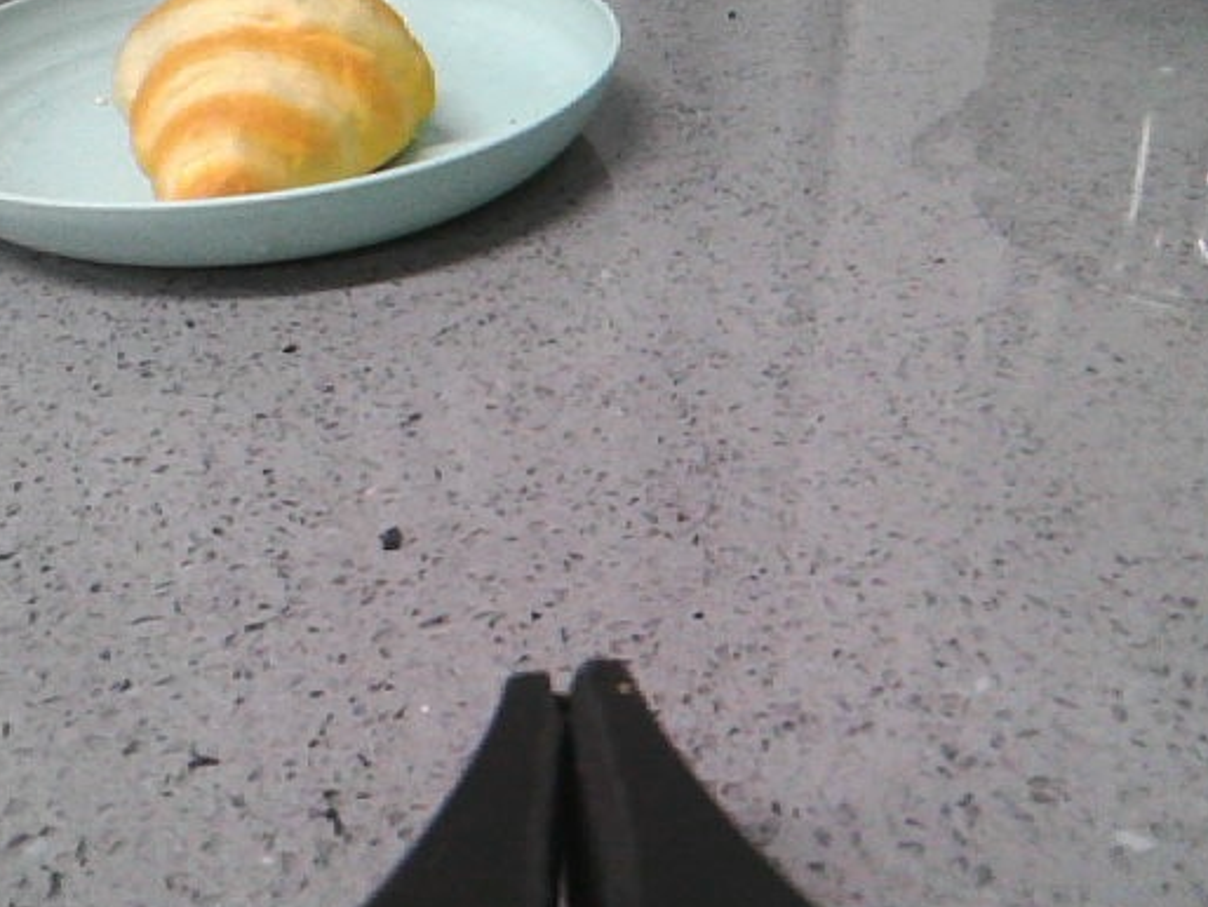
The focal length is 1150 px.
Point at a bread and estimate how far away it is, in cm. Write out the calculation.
Location: (271, 78)
Edges: (113, 99), (424, 48)
Size in pixels = sqrt((424 - 113)**2 + (99 - 48)**2) = 315 px
True size ~ 8.2 cm
Depth = focal length * true size / size in pixels = 1150 * 8.2 / 315 = 29.9 cm
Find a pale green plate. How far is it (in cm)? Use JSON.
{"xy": [518, 66], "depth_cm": 36.4}
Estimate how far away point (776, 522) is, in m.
0.199
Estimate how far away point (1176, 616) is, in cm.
17.9
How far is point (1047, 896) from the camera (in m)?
0.143
